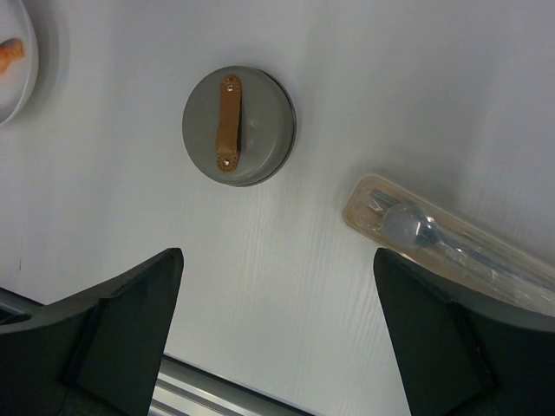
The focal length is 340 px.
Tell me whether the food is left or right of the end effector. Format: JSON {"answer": "left"}
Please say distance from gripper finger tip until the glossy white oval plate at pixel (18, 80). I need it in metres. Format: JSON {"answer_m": 0.429}
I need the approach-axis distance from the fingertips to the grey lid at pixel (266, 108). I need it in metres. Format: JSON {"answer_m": 0.172}
